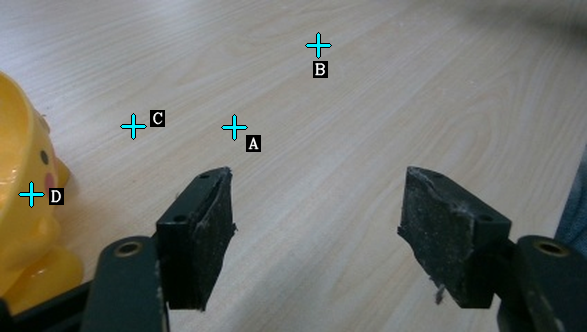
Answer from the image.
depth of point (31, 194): 0.099 m
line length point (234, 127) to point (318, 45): 0.130 m
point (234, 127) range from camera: 0.197 m
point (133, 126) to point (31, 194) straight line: 0.102 m
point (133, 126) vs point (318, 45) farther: Point (318, 45)
